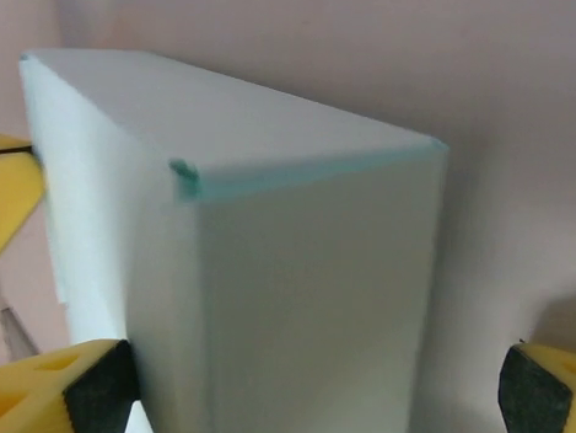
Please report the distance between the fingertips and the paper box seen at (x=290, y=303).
About 2.9 cm straight-line.
